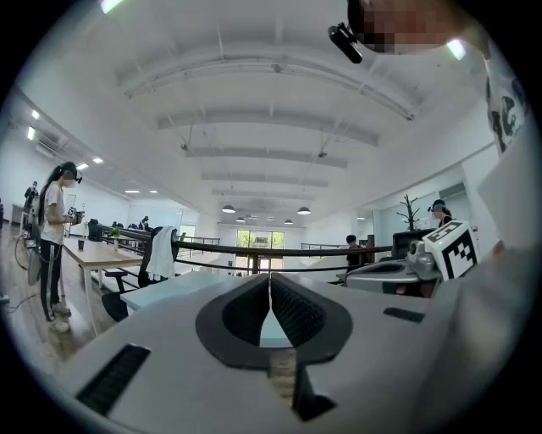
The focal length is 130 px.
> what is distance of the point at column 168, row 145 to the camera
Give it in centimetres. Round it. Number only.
285
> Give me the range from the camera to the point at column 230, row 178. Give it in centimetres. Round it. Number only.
512
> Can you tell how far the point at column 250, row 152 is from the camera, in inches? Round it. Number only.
151
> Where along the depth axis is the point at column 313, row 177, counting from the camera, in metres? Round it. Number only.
5.20
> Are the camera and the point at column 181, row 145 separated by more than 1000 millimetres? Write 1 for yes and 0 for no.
1
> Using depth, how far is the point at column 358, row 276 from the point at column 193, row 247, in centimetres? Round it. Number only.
152
